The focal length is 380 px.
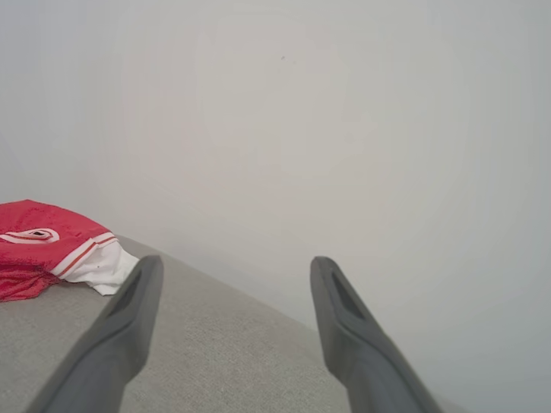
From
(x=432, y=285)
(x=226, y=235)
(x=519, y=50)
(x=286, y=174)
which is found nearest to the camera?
(x=519, y=50)

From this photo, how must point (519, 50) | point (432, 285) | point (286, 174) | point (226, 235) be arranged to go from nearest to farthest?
point (519, 50), point (432, 285), point (286, 174), point (226, 235)

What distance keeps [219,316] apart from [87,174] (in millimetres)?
690

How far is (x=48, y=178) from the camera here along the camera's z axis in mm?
961

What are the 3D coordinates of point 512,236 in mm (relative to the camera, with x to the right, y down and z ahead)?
(301, 39, 504)

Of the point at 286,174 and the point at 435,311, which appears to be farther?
the point at 286,174

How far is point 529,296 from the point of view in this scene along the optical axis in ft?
1.644

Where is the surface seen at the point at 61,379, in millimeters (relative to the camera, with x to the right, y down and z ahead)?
(-39, 32, 63)

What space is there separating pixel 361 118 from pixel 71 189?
801mm

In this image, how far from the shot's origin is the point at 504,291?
51.4cm

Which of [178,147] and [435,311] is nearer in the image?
[435,311]

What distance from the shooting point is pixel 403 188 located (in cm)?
56.0

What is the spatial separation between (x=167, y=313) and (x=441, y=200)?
39.4 cm

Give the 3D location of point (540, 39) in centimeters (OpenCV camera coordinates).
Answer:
(30.8, -19.5, 47.1)

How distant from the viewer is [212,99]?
2.317 feet

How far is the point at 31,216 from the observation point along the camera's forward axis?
1.762 feet

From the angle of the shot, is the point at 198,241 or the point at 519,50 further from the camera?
the point at 198,241

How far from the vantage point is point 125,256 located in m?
0.503

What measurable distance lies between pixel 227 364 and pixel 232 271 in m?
0.381

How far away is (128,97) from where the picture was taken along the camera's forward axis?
82.2 cm

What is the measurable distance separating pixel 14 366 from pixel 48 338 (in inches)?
1.66

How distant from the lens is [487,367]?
0.534m

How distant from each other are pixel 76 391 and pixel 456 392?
2.054 ft
